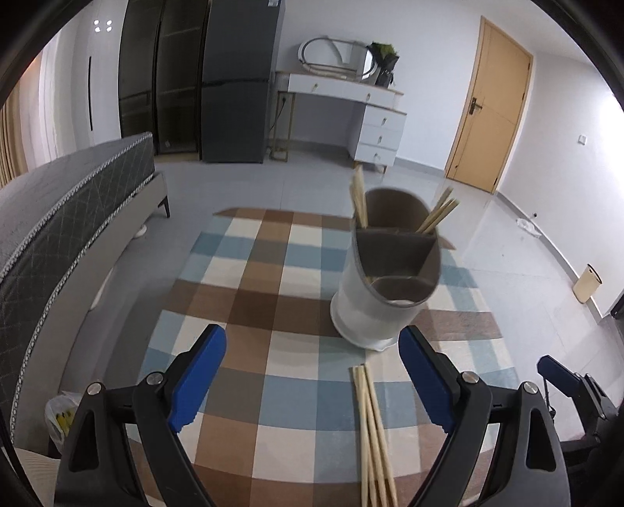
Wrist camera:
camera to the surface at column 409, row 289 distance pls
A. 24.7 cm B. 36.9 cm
A
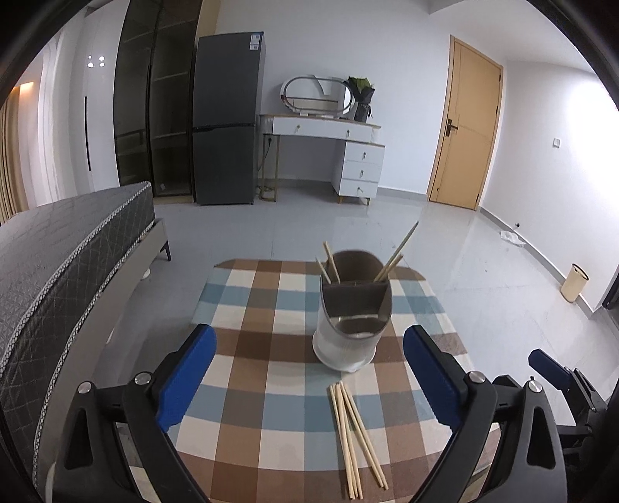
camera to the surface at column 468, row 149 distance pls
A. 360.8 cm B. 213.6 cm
B
